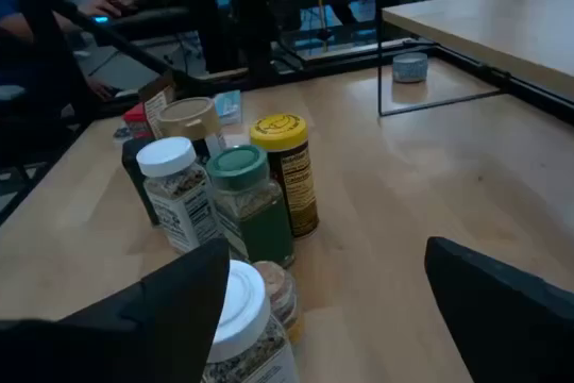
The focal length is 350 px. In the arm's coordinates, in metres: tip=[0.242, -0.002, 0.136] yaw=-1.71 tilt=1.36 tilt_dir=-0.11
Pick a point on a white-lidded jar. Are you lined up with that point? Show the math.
White-lidded jar: pixel (238, 318)
Where the gripper would land if lowered vertically: below the image
Error right in the image ≈ -0.037 m
Error up in the image ≈ 0.006 m
Image right, in the arm's axes = (cos(yaw), sin(yaw)) = (cos(-1.71), sin(-1.71)) = (-0.139, -0.990)
Image up, in the arm's axes = (-sin(yaw), cos(yaw)) = (0.990, -0.139)
Move = error right · image right + error up · image up = -0.037 · (-0.139, -0.990) + 0.006 · (0.990, -0.139) = (0.011, 0.036) m
Goal = tip + move = (0.242, -0.002) + (0.011, 0.036) = (0.253, 0.034) m
Distance to move = √(0.011² + 0.036²) = 0.038 m
Lined up (within 0.02 m)? 0.038 ≥ 0.02, so no
